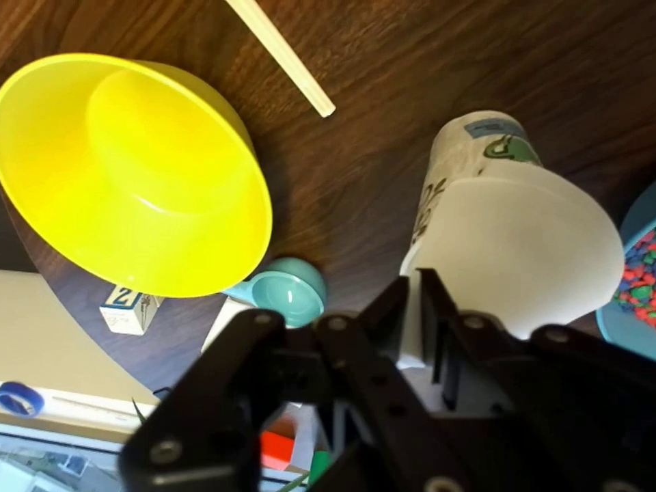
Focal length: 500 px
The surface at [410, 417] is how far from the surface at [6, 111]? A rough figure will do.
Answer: 30 centimetres
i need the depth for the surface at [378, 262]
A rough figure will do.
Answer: 40 centimetres
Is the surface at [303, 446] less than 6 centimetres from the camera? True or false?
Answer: false
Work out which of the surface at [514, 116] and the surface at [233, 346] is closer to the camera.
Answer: the surface at [233, 346]
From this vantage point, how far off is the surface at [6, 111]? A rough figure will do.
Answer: 28 centimetres
